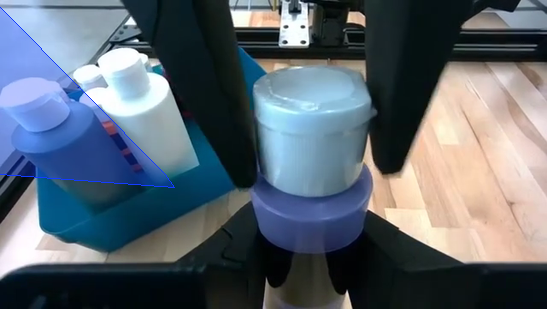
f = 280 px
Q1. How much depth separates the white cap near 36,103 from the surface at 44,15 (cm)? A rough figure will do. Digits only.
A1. 226

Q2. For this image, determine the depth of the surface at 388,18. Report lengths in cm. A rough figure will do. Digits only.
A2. 5

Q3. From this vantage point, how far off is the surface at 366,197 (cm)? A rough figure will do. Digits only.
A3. 6

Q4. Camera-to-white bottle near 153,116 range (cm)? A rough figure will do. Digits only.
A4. 20

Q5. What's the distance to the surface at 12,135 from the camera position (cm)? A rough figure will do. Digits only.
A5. 17

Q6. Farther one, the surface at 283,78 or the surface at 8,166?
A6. surface at 8,166

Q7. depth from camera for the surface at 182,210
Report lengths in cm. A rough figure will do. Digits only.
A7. 28

